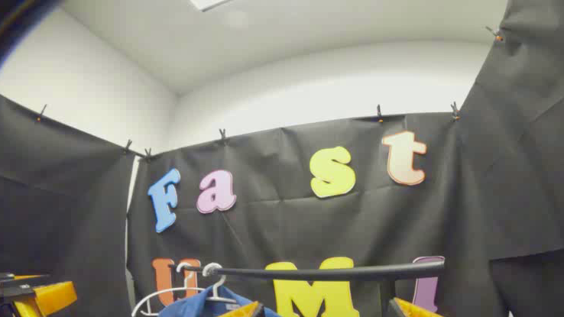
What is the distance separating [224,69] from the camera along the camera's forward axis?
2.314 m

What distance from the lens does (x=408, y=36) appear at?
1924 millimetres

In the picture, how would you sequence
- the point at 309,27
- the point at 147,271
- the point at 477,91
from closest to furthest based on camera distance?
1. the point at 477,91
2. the point at 147,271
3. the point at 309,27

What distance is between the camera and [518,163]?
20.43 inches

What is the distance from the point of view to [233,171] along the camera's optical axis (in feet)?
3.747

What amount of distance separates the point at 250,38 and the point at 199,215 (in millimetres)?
1866

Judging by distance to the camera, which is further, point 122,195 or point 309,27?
point 309,27

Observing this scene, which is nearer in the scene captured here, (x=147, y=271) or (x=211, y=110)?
(x=147, y=271)

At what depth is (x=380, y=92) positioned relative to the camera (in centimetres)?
163.2

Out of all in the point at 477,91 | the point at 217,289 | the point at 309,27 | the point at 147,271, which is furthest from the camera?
the point at 309,27

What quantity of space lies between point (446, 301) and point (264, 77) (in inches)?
84.95

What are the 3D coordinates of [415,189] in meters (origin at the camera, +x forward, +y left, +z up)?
(0.886, -0.540, -0.128)

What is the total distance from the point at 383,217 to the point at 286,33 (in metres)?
2.017

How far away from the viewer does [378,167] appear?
0.982m

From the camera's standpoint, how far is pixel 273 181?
1075mm

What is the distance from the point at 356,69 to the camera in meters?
1.842

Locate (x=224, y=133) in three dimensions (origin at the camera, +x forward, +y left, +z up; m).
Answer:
(1.281, 0.307, 0.160)

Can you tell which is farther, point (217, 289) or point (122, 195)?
point (122, 195)

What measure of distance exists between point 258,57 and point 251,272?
232.5 centimetres

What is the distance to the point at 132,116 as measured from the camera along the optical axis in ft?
5.905

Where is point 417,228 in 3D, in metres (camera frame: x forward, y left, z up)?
(0.793, -0.515, -0.289)

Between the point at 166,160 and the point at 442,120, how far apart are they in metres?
1.495

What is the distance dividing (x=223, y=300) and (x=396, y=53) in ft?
7.780
